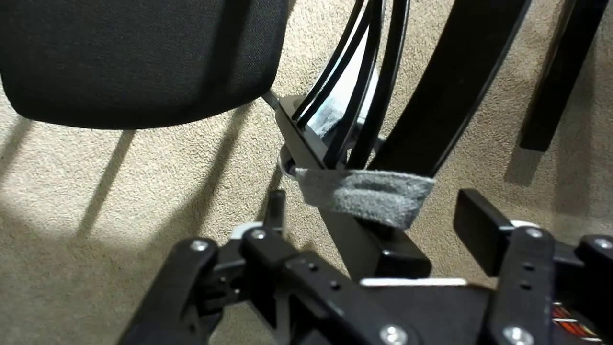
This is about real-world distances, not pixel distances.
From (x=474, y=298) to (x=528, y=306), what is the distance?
1.5 centimetres

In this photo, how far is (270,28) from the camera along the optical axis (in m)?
0.532

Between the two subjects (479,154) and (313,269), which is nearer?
(313,269)

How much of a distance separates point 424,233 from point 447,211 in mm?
99

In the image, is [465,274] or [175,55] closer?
[175,55]

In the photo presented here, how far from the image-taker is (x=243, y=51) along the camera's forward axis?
528 mm

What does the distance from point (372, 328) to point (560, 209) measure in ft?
4.225

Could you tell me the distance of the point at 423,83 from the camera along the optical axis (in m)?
0.183

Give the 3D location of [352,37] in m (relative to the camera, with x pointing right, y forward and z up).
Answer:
(0.043, 0.348, 0.135)

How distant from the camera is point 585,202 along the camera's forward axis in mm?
1091

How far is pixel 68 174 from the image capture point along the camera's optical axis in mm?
1056

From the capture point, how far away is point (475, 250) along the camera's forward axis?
143mm

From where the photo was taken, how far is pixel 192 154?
1046 mm

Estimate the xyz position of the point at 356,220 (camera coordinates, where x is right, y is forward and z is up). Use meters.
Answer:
(0.023, 0.171, -0.023)

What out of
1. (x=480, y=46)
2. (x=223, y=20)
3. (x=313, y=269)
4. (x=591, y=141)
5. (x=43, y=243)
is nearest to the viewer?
(x=313, y=269)

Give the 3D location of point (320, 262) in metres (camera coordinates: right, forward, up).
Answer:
(0.003, 0.095, -0.024)

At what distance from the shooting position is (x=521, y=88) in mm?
999

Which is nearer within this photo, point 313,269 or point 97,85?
point 313,269

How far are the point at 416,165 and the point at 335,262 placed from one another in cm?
104.6

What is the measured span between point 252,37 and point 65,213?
0.933 metres

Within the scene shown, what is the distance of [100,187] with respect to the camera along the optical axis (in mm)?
1067

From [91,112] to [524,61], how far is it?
3.455 ft

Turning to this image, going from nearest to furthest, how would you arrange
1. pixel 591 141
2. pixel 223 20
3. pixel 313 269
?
pixel 313 269, pixel 223 20, pixel 591 141
